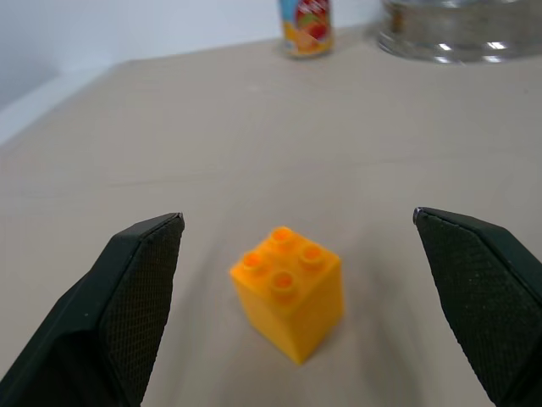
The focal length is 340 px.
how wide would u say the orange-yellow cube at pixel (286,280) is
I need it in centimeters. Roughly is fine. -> 5 centimeters
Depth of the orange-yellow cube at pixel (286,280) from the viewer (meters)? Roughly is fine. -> 0.13 meters
